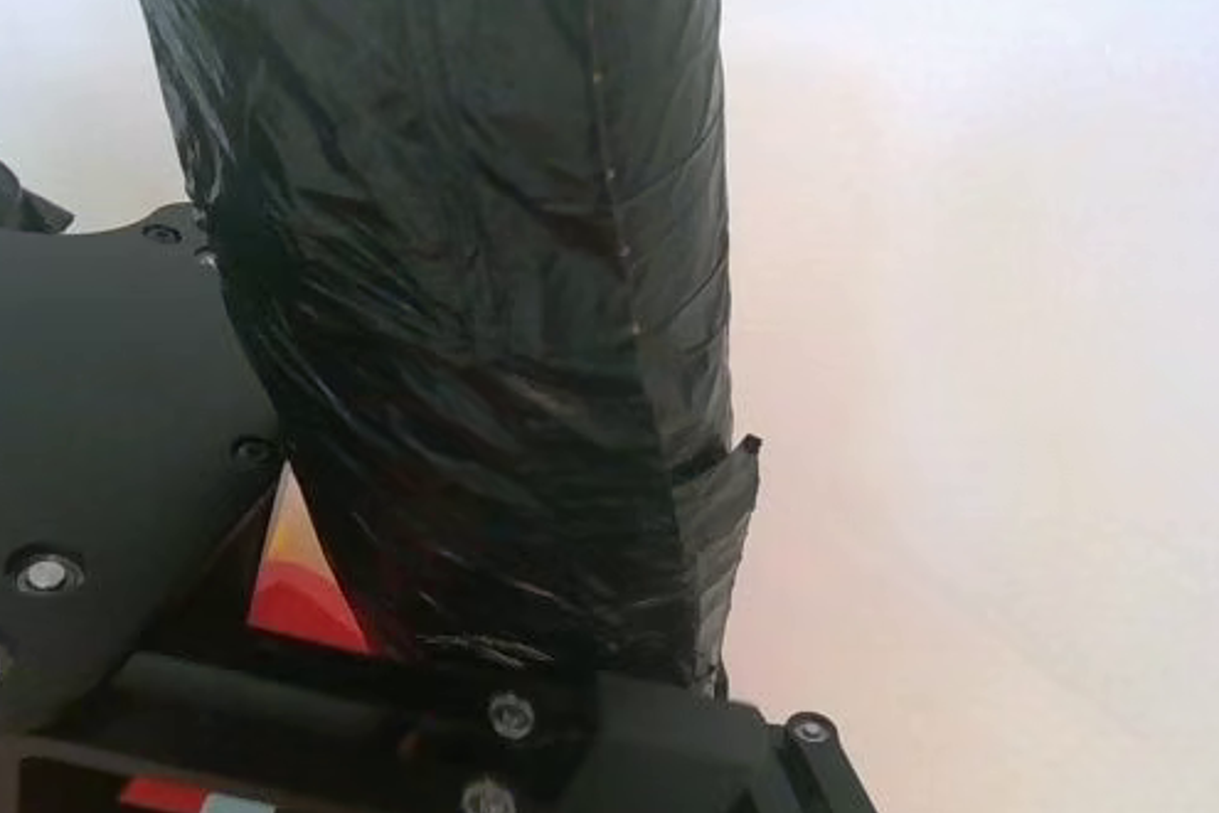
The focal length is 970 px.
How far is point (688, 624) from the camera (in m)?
0.099
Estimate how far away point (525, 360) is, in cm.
7.9
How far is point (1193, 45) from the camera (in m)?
0.182
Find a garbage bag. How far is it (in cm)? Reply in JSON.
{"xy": [466, 299], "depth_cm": 7.6}
